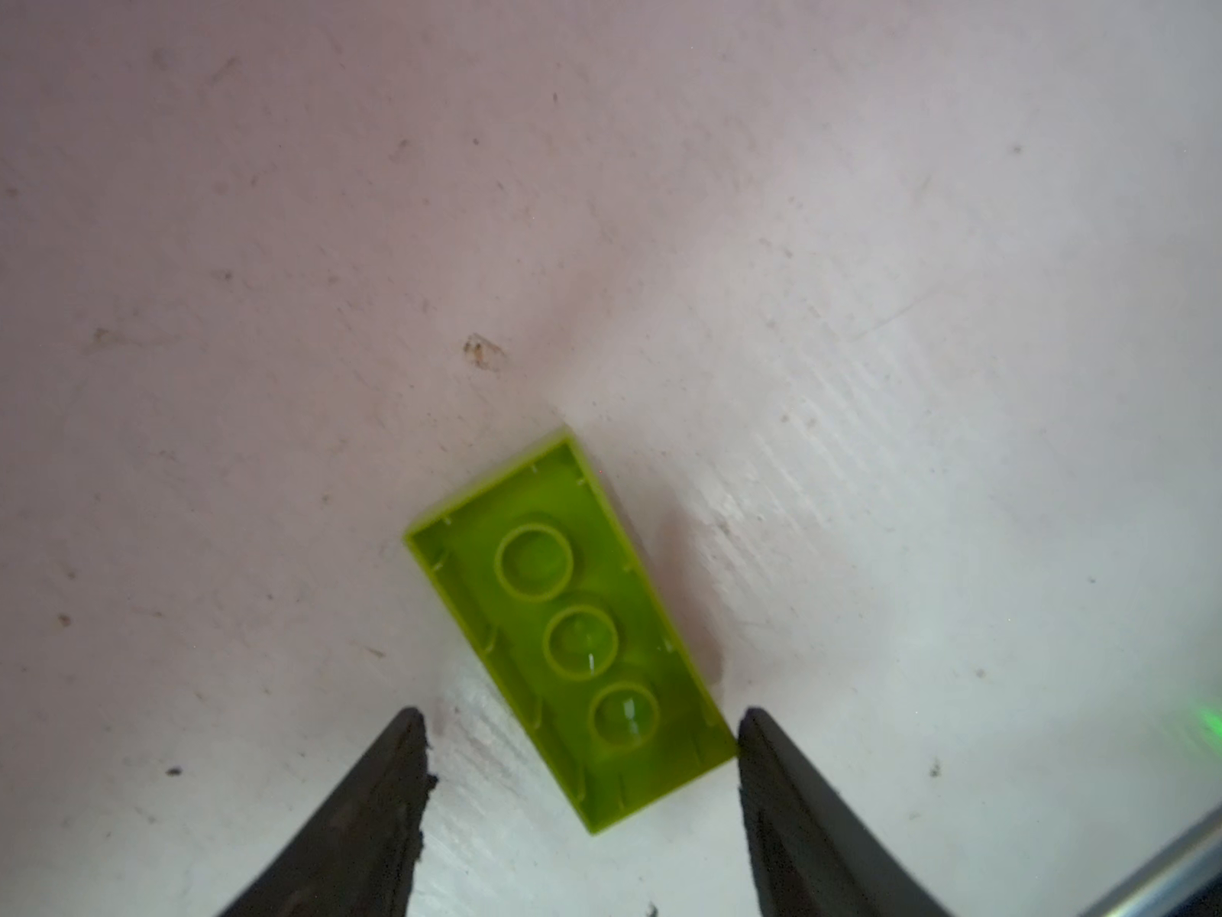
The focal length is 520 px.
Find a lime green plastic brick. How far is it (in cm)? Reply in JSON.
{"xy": [524, 552], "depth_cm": 8.8}
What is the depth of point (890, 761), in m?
0.112
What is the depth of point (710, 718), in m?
0.092
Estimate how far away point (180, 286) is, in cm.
8.7
